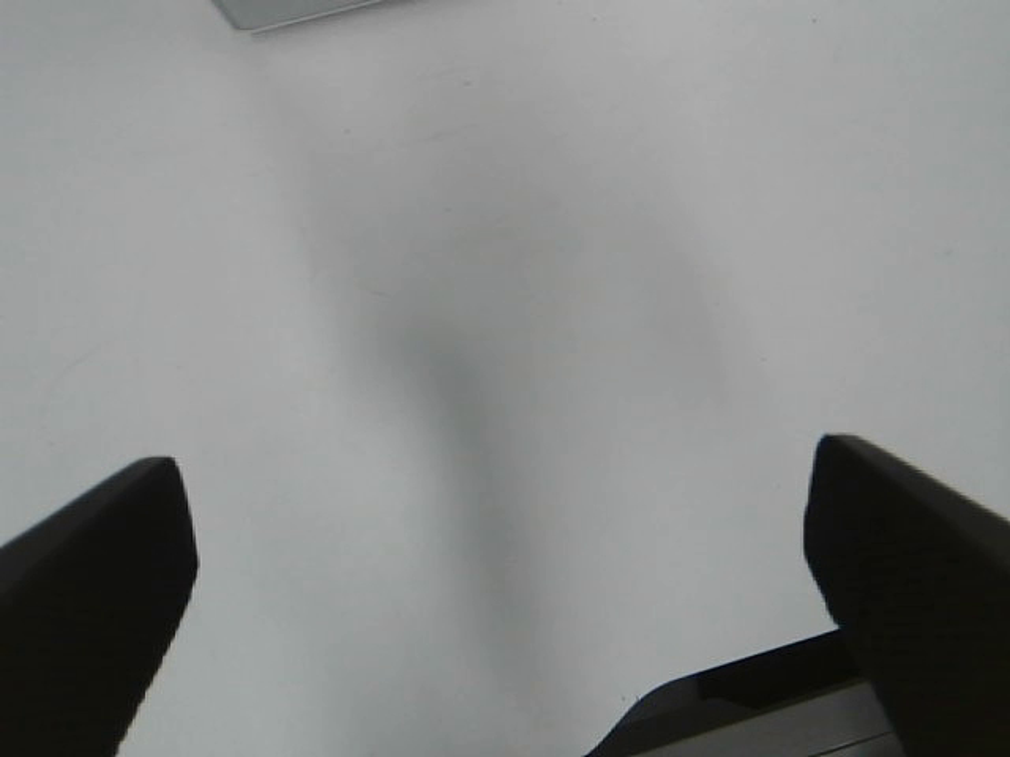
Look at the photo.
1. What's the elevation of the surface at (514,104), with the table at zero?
0 millimetres.
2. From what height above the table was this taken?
338 millimetres.
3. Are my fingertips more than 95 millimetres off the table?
Yes.
